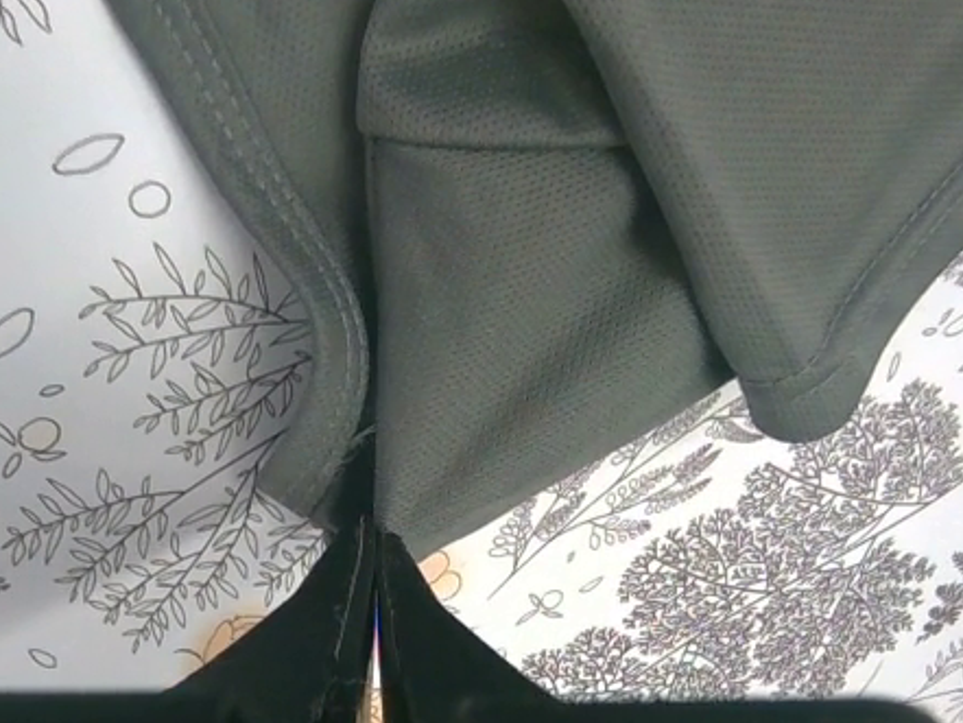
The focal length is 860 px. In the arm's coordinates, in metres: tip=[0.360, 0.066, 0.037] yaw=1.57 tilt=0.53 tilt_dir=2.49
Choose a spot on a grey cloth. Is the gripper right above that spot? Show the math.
Grey cloth: at (684, 149)
Spot straight below the gripper: (343, 501)
Gap right in the picture ≈ 0.054 m
Gap up in the picture ≈ 0.064 m
Picture right, in the arm's axes = (cos(yaw), sin(yaw)) = (cos(1.57), sin(1.57)) = (0.001, 1.000)
Picture up, in the arm's axes = (-sin(yaw), cos(yaw)) = (-1.000, 0.001)
Move = gap right * picture right + gap up * picture up = 0.054 * (0.001, 1.000) + 0.064 * (-1.000, 0.001) = (-0.064, 0.054) m
New position = tip + move = (0.360, 0.066) + (-0.064, 0.054) = (0.296, 0.120) m
Distance to move = sqrt((-0.064)^2 + 0.054^2) = 0.084 m
Lined up (within 0.02 m)? 0.084 >= 0.02, so no
